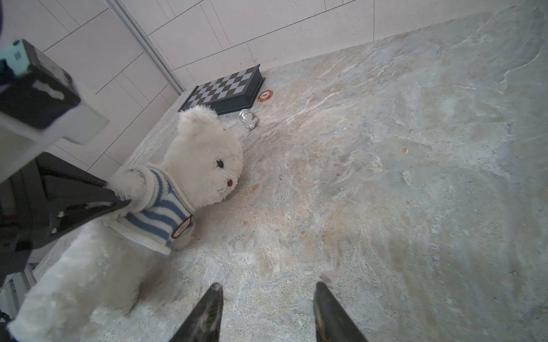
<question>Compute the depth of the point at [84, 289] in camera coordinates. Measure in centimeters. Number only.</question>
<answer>22.4</answer>
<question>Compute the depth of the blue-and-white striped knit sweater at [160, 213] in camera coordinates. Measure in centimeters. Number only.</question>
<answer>24.2</answer>
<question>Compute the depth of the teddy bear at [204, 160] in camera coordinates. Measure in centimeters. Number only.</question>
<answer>27.8</answer>
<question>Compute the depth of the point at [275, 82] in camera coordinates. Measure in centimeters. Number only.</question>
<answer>50.6</answer>
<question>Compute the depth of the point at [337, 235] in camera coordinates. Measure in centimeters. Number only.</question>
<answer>23.2</answer>
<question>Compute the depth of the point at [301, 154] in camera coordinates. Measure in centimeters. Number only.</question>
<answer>32.9</answer>
